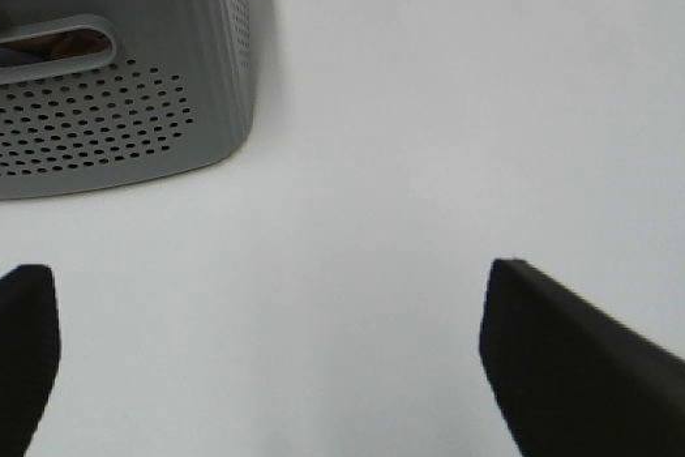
(1) If the image were mistakenly rotated a full 360 degrees, which side of centre would the grey perforated basket located at (75, 102) land on, left or right? Answer in JSON.
Solution: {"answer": "left"}
(2) If this photo were printed on thin paper, held up to a light and viewed from the back, on which side would the grey perforated basket located at (75, 102) be: right or left? Answer in JSON.
Solution: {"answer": "right"}
